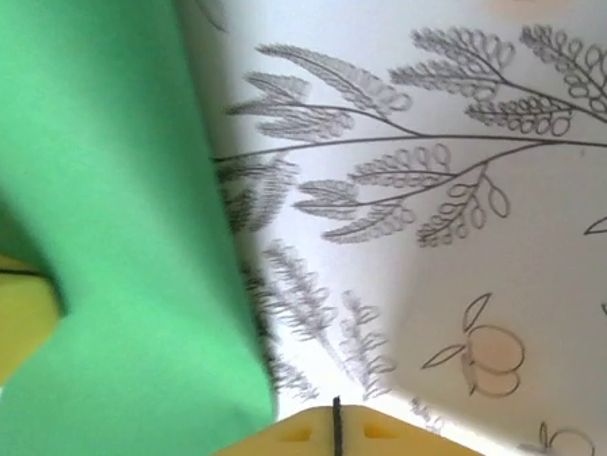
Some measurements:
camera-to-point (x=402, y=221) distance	9.0 centimetres.
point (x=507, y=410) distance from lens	8.9 centimetres.
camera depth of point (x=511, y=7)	7.2 centimetres.
